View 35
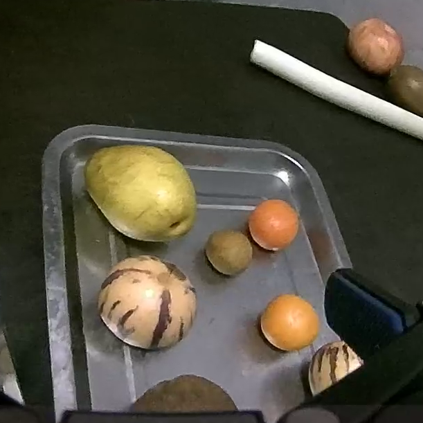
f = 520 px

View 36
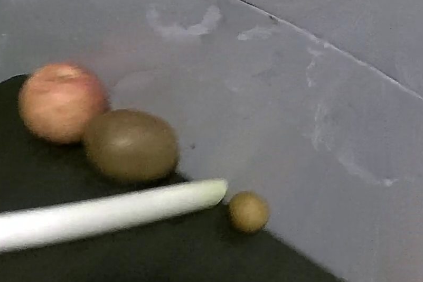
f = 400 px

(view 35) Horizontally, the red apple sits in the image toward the right.
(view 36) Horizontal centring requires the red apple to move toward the right.
